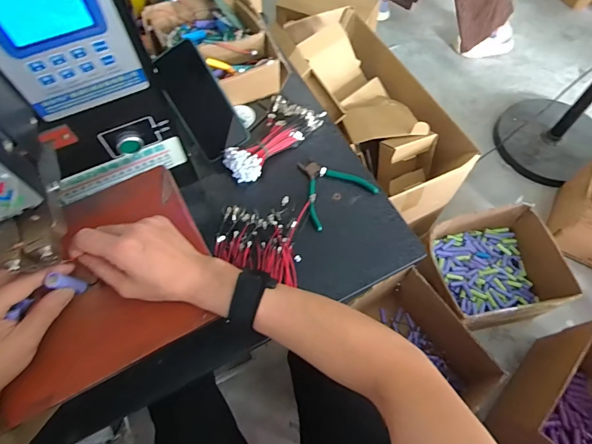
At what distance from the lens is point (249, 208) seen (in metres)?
0.564

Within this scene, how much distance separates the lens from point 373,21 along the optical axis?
5.200 feet

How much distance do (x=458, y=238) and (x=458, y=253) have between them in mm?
58

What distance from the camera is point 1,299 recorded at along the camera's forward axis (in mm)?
321

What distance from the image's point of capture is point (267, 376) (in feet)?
4.009

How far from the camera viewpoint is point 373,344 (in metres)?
0.337

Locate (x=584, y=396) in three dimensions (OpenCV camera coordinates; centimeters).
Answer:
(88.8, 53.7, 115.0)

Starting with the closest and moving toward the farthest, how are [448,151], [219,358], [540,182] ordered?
1. [219,358]
2. [448,151]
3. [540,182]

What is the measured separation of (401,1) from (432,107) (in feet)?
3.847

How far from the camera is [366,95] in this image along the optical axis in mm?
1180

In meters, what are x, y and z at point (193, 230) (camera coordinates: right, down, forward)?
(-0.114, 0.010, 0.419)

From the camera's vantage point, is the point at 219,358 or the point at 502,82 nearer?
the point at 219,358

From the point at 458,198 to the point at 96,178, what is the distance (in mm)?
1190

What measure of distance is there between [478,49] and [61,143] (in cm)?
209.5

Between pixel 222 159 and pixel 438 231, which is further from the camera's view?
pixel 438 231

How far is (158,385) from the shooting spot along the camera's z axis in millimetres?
482

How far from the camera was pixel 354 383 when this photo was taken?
332 millimetres

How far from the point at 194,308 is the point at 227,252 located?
16.2 cm

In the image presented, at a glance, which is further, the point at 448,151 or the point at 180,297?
the point at 448,151

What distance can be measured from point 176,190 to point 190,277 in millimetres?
138

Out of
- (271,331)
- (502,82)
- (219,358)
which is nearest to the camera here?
(271,331)

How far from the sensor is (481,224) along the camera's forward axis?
48.11 inches

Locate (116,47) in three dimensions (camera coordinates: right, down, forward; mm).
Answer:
(-168, -163, 350)
